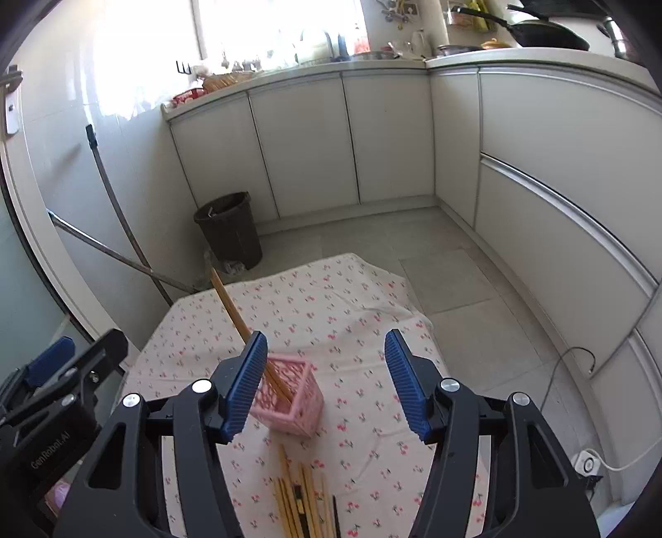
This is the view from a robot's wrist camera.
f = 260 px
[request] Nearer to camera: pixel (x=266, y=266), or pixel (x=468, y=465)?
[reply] pixel (x=468, y=465)
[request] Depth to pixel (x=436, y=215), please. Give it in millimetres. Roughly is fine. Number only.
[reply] 1198
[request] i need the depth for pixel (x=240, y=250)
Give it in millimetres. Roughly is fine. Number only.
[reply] 1011
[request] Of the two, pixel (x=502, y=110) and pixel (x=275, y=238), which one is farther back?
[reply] pixel (x=275, y=238)
